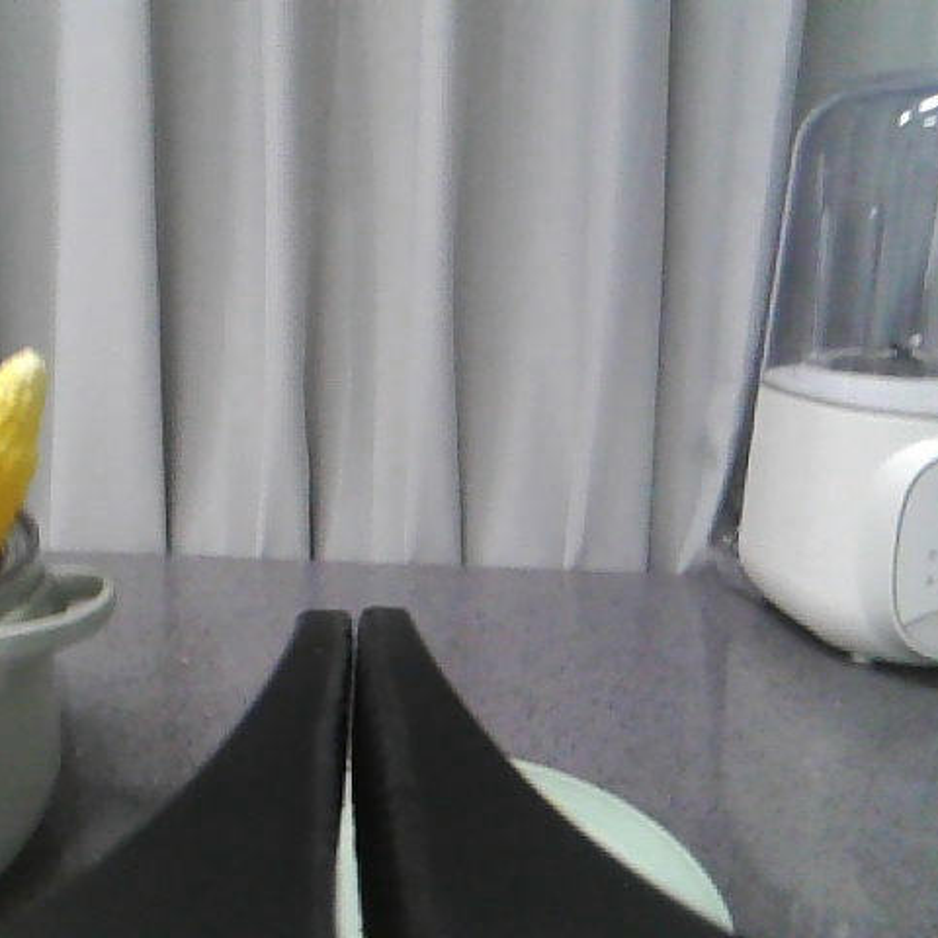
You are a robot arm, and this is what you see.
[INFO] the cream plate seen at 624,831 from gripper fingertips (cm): 33.9
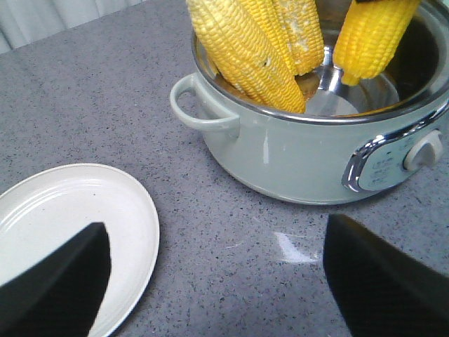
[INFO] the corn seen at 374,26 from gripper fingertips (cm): 20.1
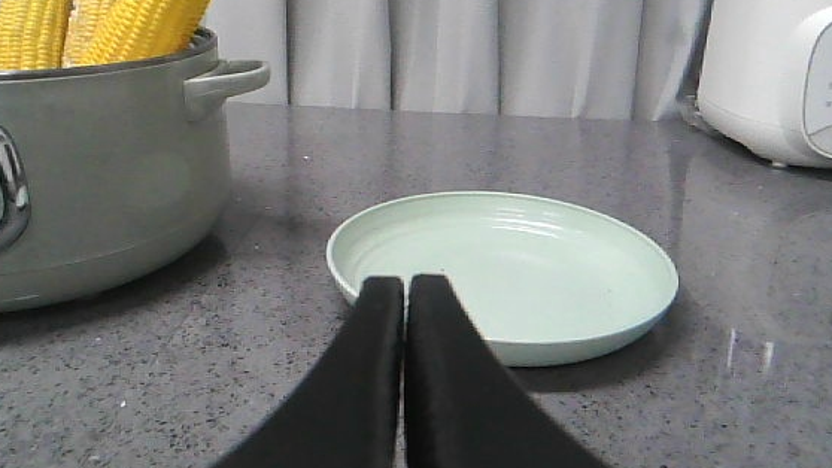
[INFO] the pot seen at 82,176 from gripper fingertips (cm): 30.1
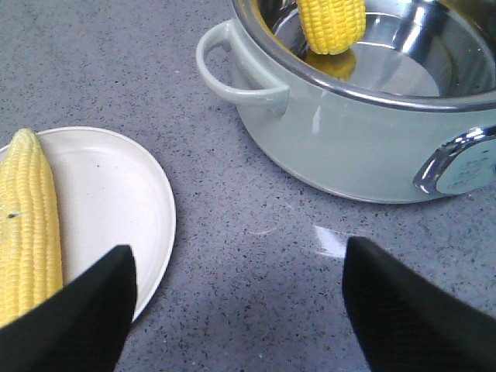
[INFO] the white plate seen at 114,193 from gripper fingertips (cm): 23.7
